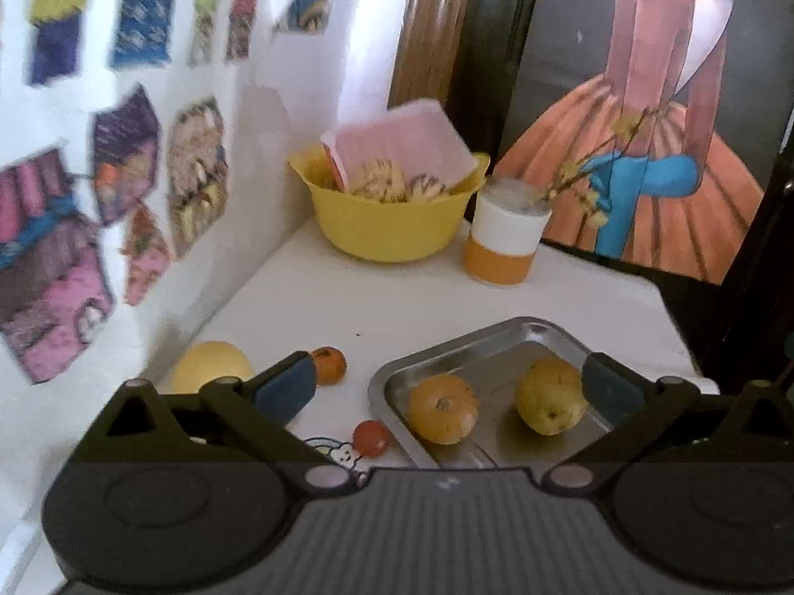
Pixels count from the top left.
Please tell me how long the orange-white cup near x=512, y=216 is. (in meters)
0.116 meters.
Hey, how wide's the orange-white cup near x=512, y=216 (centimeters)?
7.5 centimeters.
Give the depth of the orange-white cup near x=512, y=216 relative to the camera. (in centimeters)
41.8 centimeters.
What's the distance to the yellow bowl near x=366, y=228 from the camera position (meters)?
0.398 meters.
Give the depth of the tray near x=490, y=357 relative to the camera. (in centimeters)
35.6 centimeters.
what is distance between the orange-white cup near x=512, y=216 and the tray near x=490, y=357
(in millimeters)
146 millimeters.
